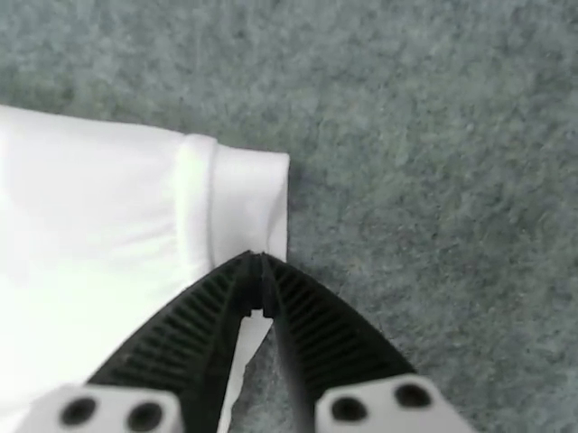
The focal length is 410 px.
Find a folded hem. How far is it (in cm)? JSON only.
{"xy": [235, 189], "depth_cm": 11.0}
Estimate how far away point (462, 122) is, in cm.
10.6
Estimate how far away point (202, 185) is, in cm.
10.8
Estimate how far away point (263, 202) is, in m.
0.111
